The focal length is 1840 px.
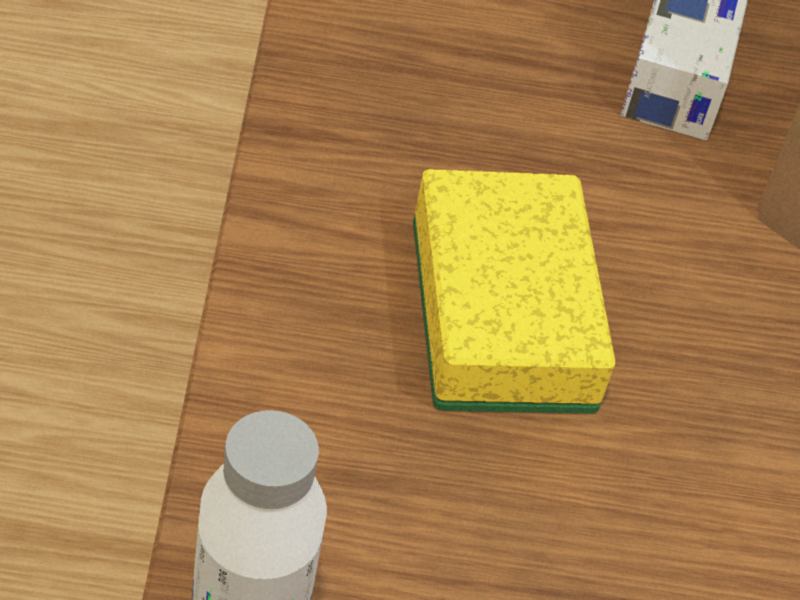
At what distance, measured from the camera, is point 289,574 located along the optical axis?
0.616m

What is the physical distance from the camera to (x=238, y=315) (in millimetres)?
772

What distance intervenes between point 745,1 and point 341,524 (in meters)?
0.350

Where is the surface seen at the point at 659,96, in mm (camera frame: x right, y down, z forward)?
(122, -96, 868)

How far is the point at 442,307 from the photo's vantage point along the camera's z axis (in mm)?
746

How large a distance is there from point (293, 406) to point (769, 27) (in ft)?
1.169

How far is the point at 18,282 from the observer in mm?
1638

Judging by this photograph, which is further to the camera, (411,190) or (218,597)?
(411,190)

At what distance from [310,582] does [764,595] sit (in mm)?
191

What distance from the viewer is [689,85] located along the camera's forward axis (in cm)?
85.9

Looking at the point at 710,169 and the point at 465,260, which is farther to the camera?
the point at 710,169

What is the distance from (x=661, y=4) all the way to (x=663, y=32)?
0.020m

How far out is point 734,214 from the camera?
85.1 cm

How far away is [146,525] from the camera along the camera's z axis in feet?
4.892

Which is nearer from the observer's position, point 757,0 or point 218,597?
point 218,597

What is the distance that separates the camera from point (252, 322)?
77.0 cm

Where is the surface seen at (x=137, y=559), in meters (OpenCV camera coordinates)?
(-0.209, 0.207, 1.469)

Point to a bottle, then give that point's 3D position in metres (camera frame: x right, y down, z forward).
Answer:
[261, 514], at (-0.045, 0.069, 0.596)
